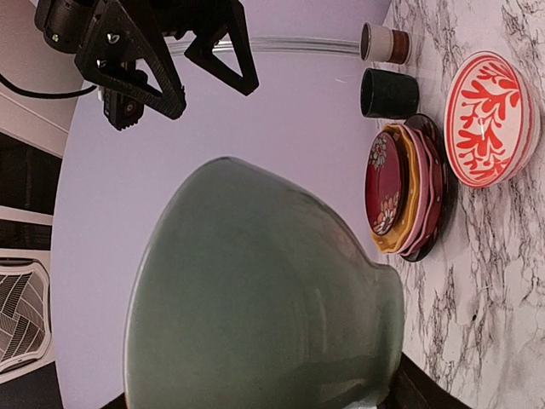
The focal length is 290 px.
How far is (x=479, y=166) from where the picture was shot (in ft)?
0.714

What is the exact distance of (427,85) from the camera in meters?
0.381

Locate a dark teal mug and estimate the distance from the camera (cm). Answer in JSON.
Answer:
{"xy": [389, 94], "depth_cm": 41.7}

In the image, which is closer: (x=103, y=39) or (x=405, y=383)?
(x=405, y=383)

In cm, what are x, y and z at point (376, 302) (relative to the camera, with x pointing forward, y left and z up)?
(7.5, -2.8, -2.6)

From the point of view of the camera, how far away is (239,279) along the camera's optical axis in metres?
0.063

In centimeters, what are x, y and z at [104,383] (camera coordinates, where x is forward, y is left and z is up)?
(64.7, 52.0, -51.6)

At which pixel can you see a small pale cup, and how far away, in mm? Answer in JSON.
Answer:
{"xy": [385, 43], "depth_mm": 428}

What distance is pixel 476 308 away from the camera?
0.250 m

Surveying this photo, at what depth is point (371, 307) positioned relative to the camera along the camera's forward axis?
73 millimetres

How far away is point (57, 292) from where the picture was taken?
68.8cm

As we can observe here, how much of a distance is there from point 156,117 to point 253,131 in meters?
0.292

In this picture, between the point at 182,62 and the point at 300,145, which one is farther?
the point at 182,62

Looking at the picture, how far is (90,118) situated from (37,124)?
1.516 m

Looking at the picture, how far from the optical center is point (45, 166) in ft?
6.382

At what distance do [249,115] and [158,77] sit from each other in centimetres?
60.9

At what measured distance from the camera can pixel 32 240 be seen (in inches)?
68.49

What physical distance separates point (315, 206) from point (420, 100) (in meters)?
0.437

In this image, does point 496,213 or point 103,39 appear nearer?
point 103,39
